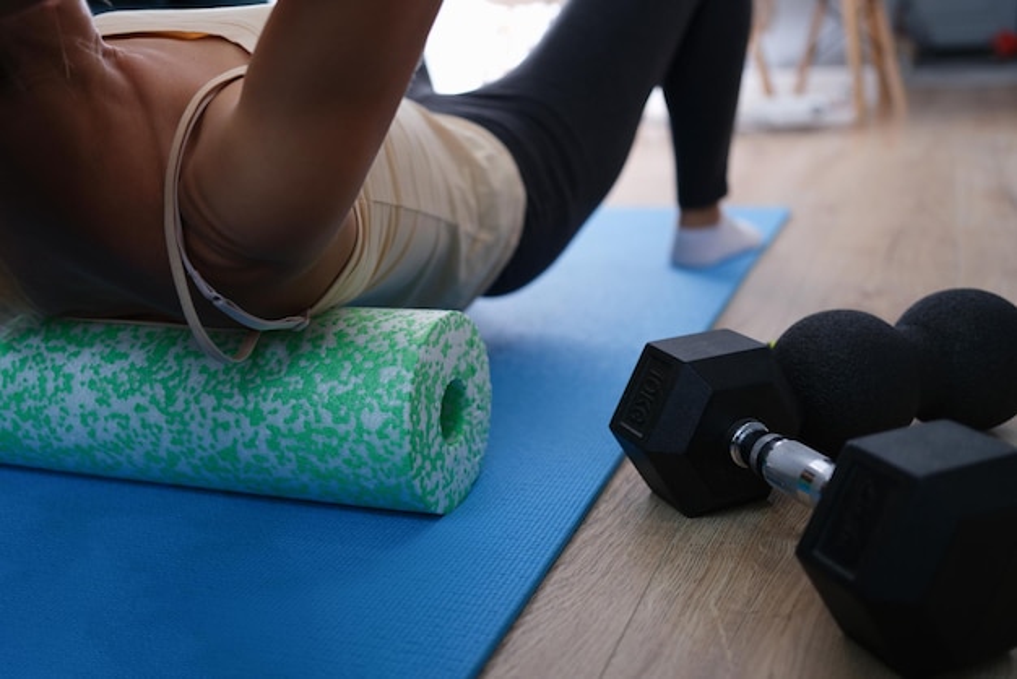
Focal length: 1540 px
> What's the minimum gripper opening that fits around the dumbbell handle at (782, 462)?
2.7cm
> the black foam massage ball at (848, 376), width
8.8cm
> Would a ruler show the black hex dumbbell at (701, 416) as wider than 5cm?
yes
